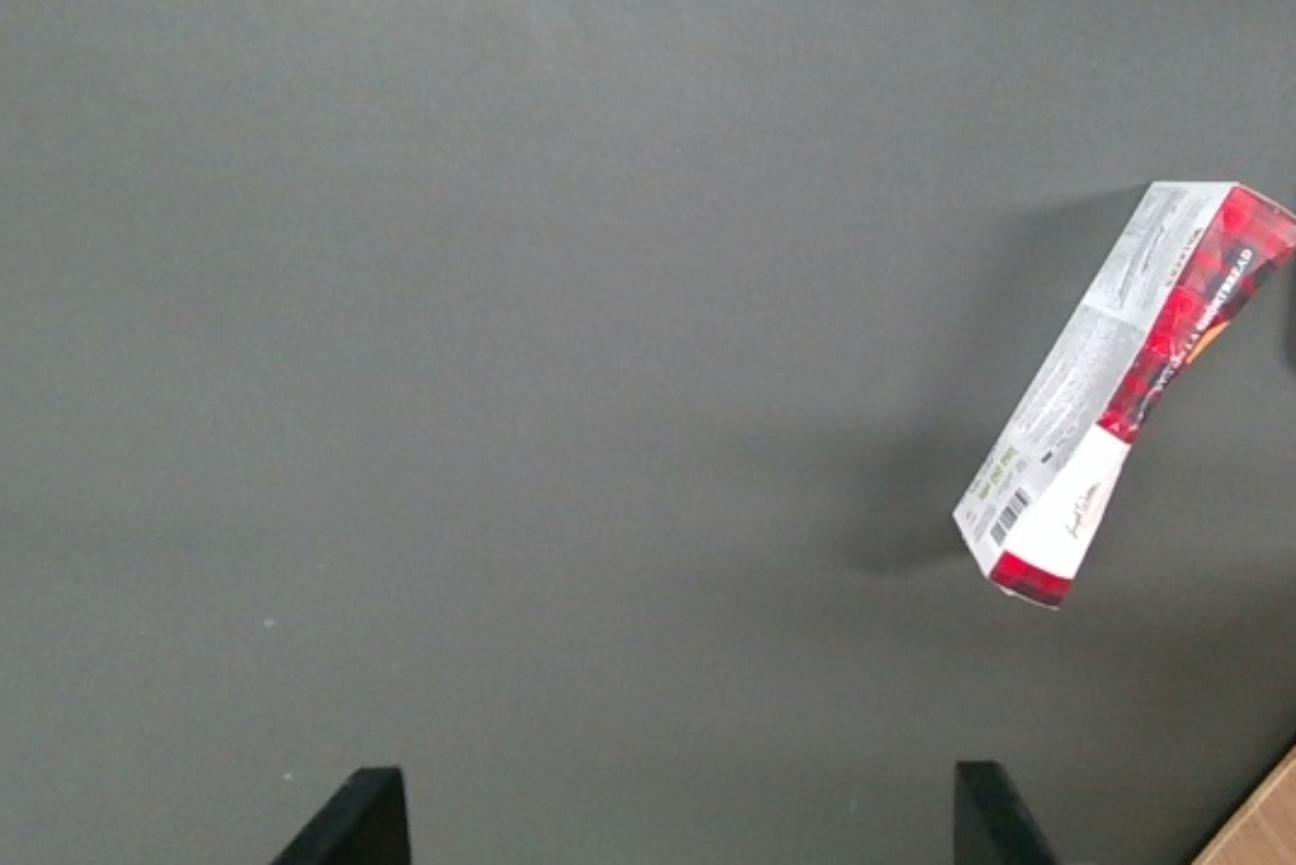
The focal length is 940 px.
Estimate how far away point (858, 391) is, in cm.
53.3
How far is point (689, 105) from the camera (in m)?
0.491
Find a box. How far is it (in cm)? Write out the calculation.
Pixel: (1130, 393)
Endpoints: (983, 576), (1243, 186)
Span in pixels = √((1243 - 983)² + (576 - 186)²) = 469 px
Actual span ≈ 21.0 cm
Depth = focal length × actual span / span in pixels = 940 × 21.0 / 469 = 42.1 cm
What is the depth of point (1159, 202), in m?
0.473
